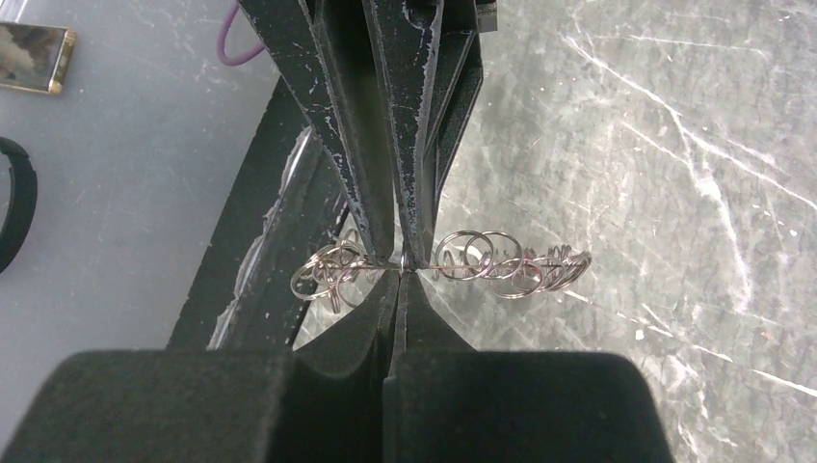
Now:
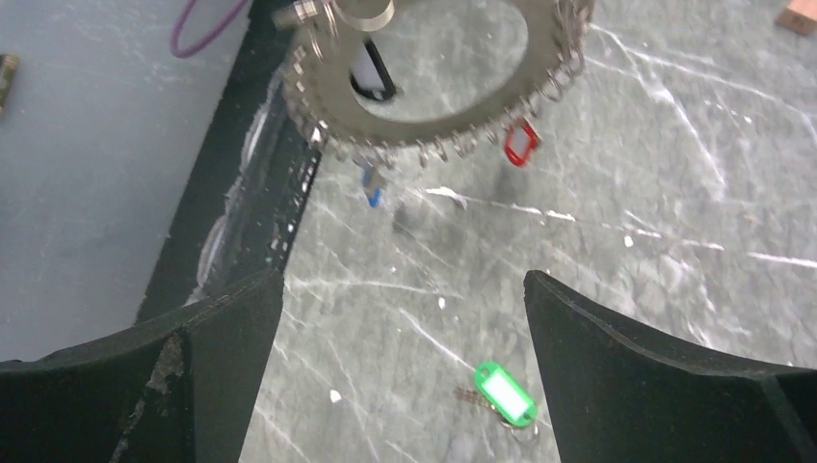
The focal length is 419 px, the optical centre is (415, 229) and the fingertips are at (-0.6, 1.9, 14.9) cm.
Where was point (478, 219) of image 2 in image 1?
[498, 284]
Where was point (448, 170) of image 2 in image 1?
[476, 229]
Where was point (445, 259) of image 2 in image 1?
[461, 317]
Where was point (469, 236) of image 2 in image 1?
[487, 300]
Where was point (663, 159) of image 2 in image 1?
[693, 259]
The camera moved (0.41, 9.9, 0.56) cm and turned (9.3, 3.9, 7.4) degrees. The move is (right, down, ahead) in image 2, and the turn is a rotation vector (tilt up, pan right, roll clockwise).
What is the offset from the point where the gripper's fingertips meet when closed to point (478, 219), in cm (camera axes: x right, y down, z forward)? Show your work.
Same point in image 1: (498, 284)
Lens distortion: small
Without the rotation = (498, 284) rotated by (-9.3, -3.9, -7.4) degrees = (482, 344)
Shift in y = 344 - 219 = 125 px
Pixels from centre = 344 - 229 = 115 px
Depth = (focal length * move down - pixels from centre * move ahead) / shift = (419 * 9.9 - 115 * 0.56) / 125 = (4148.1 - 64.4) / 125 = 4083.7 / 125 = 32.7 cm
Right of the camera = (x - centre x) * depth / focal length = (478 - 415) * 32.7 / 419 = 4.9 cm
Down from the camera = (y - centre y) * depth / focal length = (219 - 229) * 32.7 / 419 = -0.8 cm
From the fingertips = (right, down, depth) - fingertips = (4.9, -0.8, 32.7) - (-0.6, 1.9, 14.9) = (5.5, -2.7, 17.8) cm
Is that point where the fingertips would close? no
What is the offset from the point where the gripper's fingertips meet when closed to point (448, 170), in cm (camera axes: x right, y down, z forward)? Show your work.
Same point in image 1: (476, 229)
Lens distortion: small
Without the rotation = (476, 229) rotated by (-9.3, -3.9, -7.4) degrees = (452, 291)
Shift in y = 291 - 170 = 121 px
Pixels from centre = 291 - 229 = 62 px
Depth = (focal length * move down - pixels from centre * move ahead) / shift = (419 * 9.9 - 62 * 0.56) / 121 = (4148.1 - 34.72) / 121 = 4113.38 / 121 = 34.0 cm
Right of the camera = (x - centre x) * depth / focal length = (448 - 415) * 34.0 / 419 = 2.7 cm
Down from the camera = (y - centre y) * depth / focal length = (170 - 229) * 34.0 / 419 = -4.8 cm
From the fingertips = (right, down, depth) - fingertips = (2.7, -4.8, 34.0) - (-0.6, 1.9, 14.9) = (3.3, -6.7, 19.1) cm
Is that point where the fingertips would close? no
